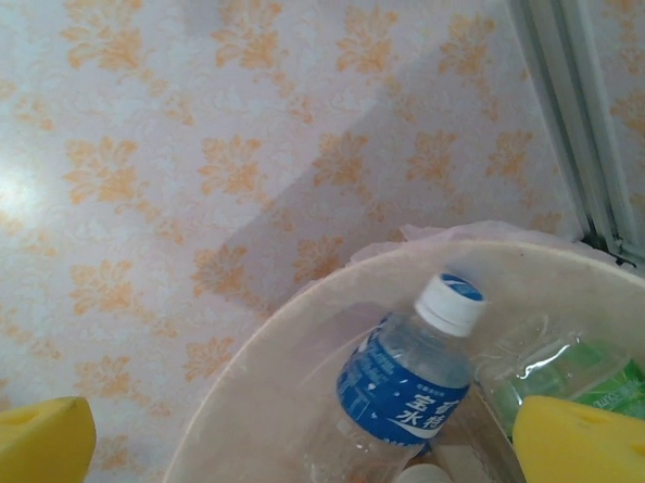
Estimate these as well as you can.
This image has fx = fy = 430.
Operator: If the gripper heads right from where it is now, is it moving toward the white cap at pixel (451, 304)?
Robot: yes
Operator: If I jog the gripper right, will it be heading away from the bottle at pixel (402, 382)?
Robot: no
Operator: Relative to the photo, should the white cap at pixel (451, 304) be pushed down or up so it arrives at the bottle?
Robot: down
